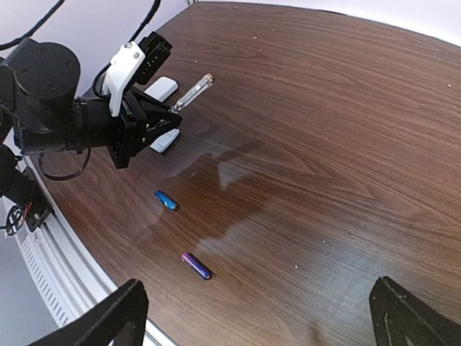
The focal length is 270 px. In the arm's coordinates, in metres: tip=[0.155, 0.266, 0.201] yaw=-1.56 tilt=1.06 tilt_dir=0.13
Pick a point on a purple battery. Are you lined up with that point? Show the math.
Purple battery: pixel (205, 273)
Spot straight below the gripper: (300, 313)
Gap right in the picture ≈ -0.104 m
Gap up in the picture ≈ 0.050 m
Picture right, in the arm's axes = (cos(yaw), sin(yaw)) = (cos(-1.56), sin(-1.56)) = (0.011, -1.000)
Picture up, in the arm's axes = (-sin(yaw), cos(yaw)) = (1.000, 0.011)
Move = gap right × picture right + gap up × picture up = -0.104 × (0.011, -1.000) + 0.050 × (1.000, 0.011) = (0.049, 0.105) m
Target = tip + move = (0.155, 0.266) + (0.049, 0.105) = (0.204, 0.371) m
Length of the move = √(0.049² + 0.105²) = 0.116 m
Lined up (within 0.02 m)? 0.116 ≥ 0.02, so no
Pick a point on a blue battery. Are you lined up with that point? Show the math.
Blue battery: pixel (161, 196)
Spot straight below the gripper: (300, 313)
Gap right in the picture ≈ -0.178 m
Gap up in the picture ≈ 0.157 m
Picture right, in the arm's axes = (cos(yaw), sin(yaw)) = (cos(-1.56), sin(-1.56)) = (0.011, -1.000)
Picture up, in the arm's axes = (-sin(yaw), cos(yaw)) = (1.000, 0.011)
Move = gap right × picture right + gap up × picture up = -0.178 × (0.011, -1.000) + 0.157 × (1.000, 0.011) = (0.155, 0.180) m
Target = tip + move = (0.155, 0.266) + (0.155, 0.180) = (0.310, 0.446) m
Length of the move = √(0.155² + 0.180²) = 0.238 m
Lined up (within 0.02 m)? 0.238 ≥ 0.02, so no
